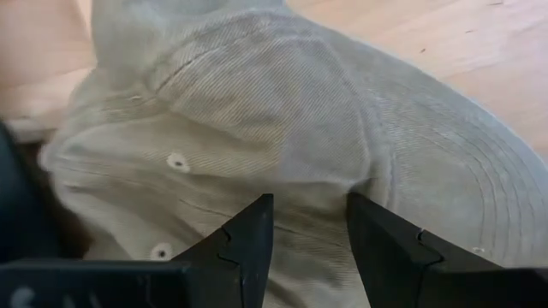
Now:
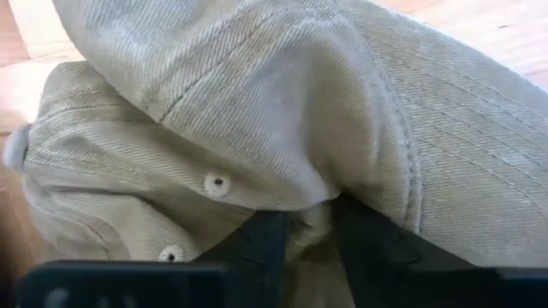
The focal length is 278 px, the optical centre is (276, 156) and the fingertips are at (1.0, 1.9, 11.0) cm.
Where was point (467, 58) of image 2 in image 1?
[406, 69]
